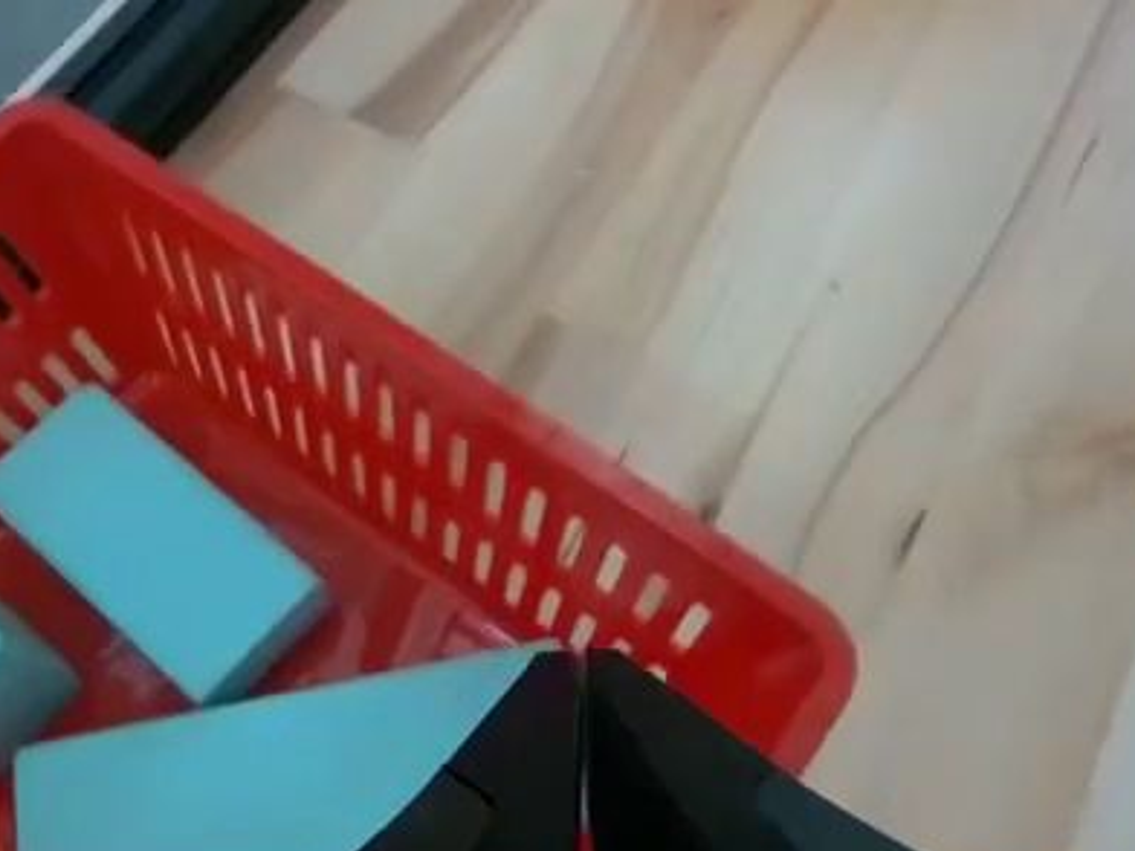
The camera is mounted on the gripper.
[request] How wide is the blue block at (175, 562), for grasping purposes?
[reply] 2.8 centimetres
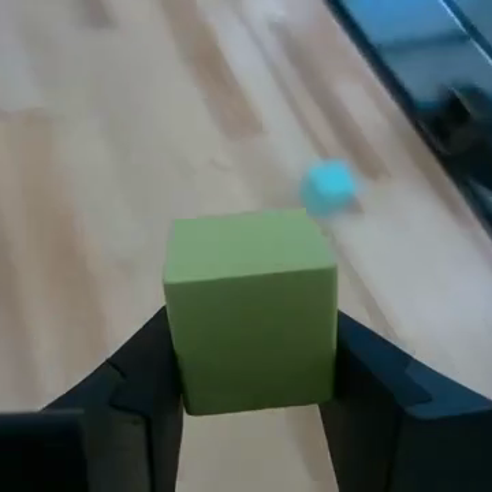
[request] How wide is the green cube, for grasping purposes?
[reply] 3.0 centimetres
